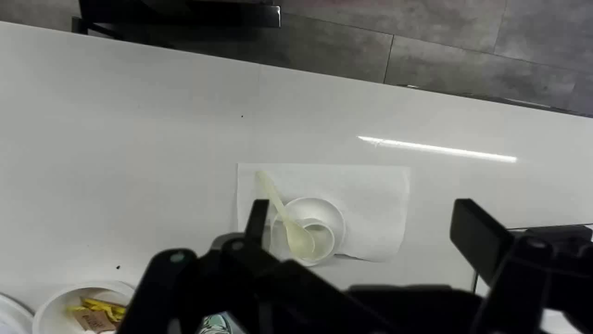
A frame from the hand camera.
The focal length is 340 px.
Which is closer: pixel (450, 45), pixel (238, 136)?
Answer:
pixel (238, 136)
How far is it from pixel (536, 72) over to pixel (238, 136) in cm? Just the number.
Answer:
155.2
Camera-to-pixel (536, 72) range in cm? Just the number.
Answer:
149.5
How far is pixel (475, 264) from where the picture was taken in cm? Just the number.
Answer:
13.9
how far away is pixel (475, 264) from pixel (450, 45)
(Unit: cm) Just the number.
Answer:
149.9
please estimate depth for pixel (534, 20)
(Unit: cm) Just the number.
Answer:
143.7
